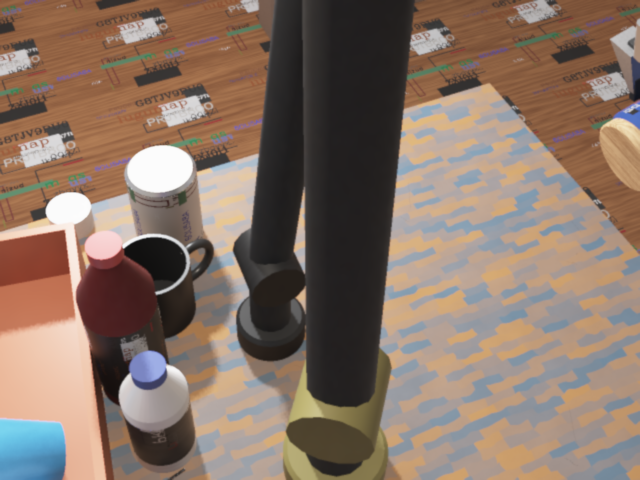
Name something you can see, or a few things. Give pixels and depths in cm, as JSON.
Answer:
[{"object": "cap", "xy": [72, 211], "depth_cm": 100.2}]

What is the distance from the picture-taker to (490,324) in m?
0.952

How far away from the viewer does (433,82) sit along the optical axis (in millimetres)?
2156

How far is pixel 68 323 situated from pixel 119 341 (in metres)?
0.171

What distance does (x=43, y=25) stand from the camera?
225.6 centimetres

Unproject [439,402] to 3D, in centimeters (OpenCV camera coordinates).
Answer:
(11.8, 16.1, 89.1)

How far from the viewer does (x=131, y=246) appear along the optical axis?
3.004 feet

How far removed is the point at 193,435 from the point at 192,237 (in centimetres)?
23.8

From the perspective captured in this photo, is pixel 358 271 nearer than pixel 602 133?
Yes

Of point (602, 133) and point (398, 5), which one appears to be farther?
point (602, 133)

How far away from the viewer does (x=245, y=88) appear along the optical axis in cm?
212.4

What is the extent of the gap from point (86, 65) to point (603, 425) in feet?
5.395

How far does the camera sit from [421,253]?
3.319ft

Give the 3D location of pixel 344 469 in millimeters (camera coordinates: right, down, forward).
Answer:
(22, 202, 793)

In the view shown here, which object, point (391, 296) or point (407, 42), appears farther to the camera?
point (391, 296)

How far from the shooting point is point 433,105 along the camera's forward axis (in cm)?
117.0

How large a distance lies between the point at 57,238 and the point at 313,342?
1.282ft

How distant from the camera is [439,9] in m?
2.341
